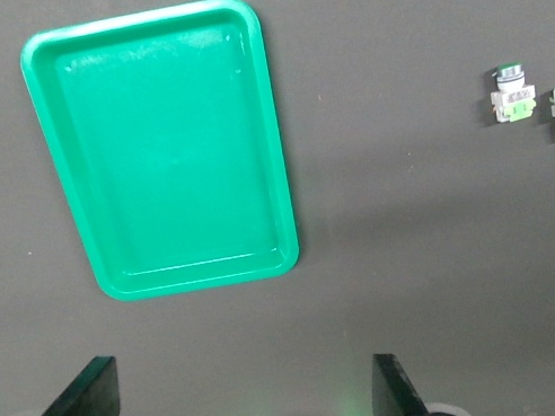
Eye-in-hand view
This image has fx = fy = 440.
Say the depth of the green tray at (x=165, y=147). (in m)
0.53 meters
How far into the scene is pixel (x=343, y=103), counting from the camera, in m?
0.52 meters
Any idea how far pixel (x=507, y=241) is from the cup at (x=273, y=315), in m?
not in frame
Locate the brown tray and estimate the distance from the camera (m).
brown tray not found
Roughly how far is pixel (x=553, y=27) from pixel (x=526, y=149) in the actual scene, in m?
0.14 meters
